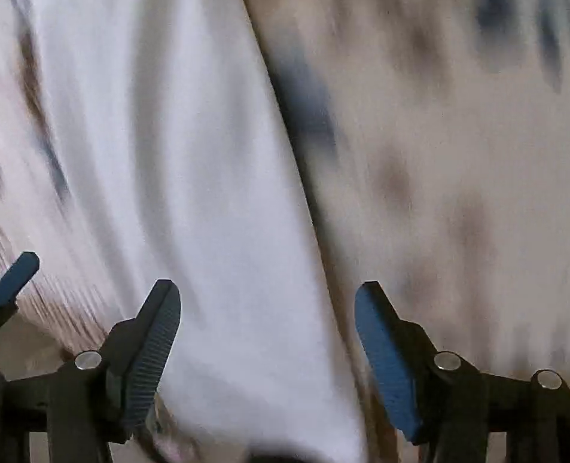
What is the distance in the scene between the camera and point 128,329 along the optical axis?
91 millimetres

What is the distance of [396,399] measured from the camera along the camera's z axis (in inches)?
3.26

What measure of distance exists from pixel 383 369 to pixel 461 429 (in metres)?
0.04

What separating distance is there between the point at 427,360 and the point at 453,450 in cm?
2.9

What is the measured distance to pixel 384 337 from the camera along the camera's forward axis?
0.311 ft

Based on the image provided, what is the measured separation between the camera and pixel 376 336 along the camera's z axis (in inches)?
3.96

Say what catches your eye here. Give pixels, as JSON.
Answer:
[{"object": "patterned cloth", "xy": [509, 146]}]

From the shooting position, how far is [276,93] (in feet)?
0.54

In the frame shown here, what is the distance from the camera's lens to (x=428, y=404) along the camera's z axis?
7.3 cm

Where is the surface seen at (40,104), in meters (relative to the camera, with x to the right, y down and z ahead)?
(-0.257, -0.128, 0.307)

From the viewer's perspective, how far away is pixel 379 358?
0.10 meters

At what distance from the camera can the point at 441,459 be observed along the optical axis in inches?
2.14

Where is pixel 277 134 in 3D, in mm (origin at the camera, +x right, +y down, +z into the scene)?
(-3, -45, 169)
